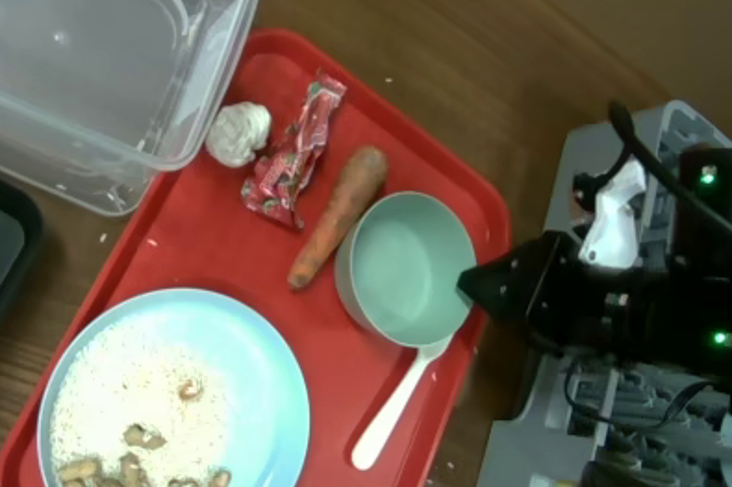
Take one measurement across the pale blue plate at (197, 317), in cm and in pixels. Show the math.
Real size ≈ 18.2 cm
Edges: (37, 430), (308, 430)
Size in the image = 308 - 37 = 271 px
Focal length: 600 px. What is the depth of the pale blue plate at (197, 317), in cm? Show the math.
Depth = focal length × real size / size in the image = 600 × 18.2 / 271 = 40.3 cm
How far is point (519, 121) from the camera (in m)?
0.587
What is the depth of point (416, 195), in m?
0.465
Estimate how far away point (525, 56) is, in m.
0.600
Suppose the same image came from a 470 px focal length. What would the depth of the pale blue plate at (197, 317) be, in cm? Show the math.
Depth = focal length × real size / size in the image = 470 × 18.2 / 271 = 31.6 cm
